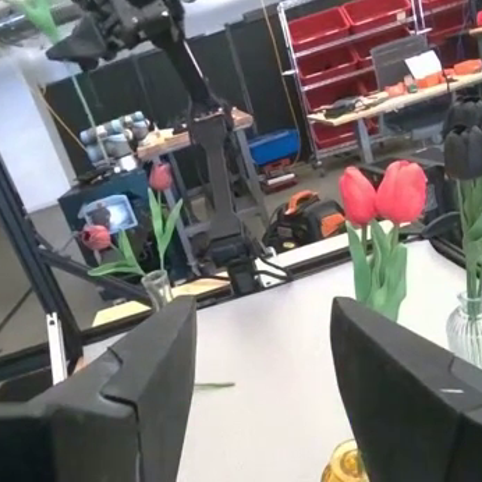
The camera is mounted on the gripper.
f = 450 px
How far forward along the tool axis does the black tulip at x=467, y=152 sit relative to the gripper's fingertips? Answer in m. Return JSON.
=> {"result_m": 0.262}
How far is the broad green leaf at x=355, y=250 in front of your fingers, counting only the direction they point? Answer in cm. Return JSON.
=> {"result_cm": 23.9}
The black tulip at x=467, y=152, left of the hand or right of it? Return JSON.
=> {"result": "right"}
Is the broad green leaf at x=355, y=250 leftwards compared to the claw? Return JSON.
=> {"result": false}
